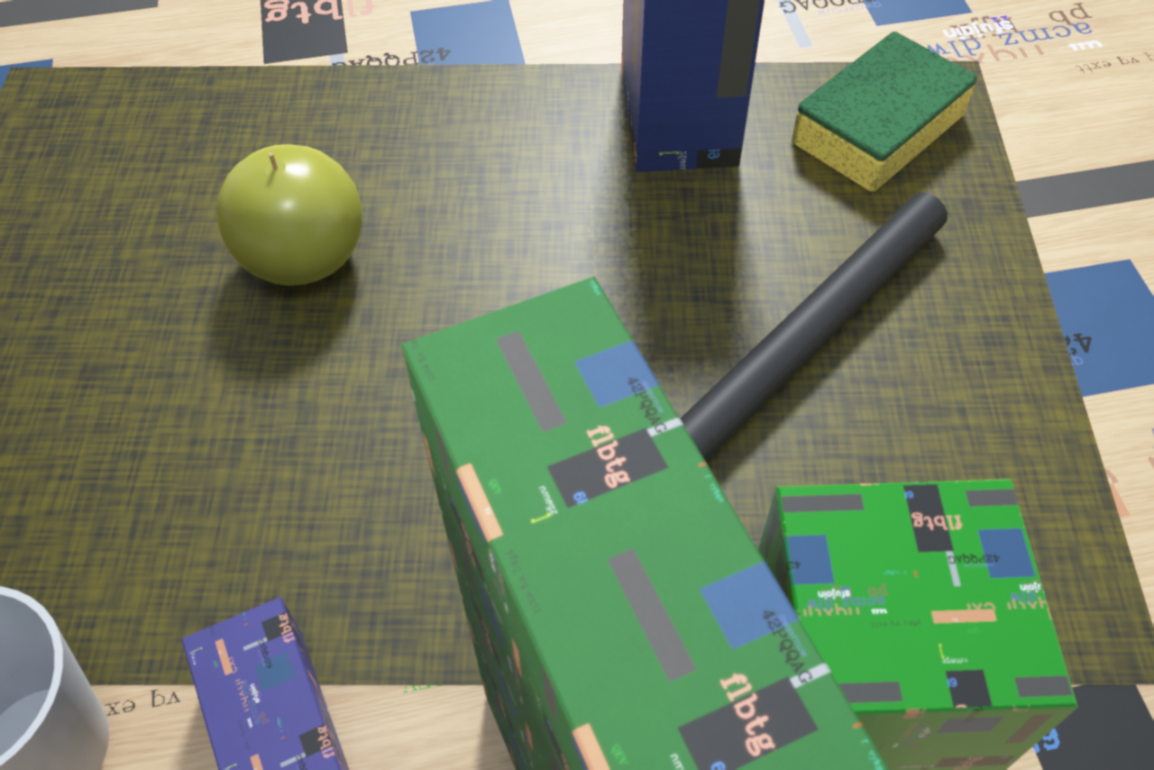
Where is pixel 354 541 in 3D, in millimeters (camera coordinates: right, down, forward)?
(-110, 77, 540)

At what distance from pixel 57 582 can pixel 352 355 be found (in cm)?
18.5

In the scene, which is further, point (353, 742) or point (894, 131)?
point (894, 131)

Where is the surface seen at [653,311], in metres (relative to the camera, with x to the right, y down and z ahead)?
(0.043, -0.042, 0.619)

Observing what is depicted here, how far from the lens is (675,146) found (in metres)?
0.664

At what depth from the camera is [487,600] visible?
30.1 centimetres

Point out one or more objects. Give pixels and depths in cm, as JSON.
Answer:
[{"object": "sponge", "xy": [883, 110], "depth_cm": 66.4}]

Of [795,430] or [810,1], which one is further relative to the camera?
[810,1]

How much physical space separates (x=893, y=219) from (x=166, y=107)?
0.469m

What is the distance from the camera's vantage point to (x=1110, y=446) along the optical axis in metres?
0.566

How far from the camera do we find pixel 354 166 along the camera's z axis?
68.7 cm

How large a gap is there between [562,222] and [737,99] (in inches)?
4.91

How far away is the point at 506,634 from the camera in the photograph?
0.282m

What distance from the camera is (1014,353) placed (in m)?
0.599

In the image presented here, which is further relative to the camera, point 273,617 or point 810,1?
point 810,1

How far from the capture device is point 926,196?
63.2 cm

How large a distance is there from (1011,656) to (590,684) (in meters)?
0.130

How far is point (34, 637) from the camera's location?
460mm
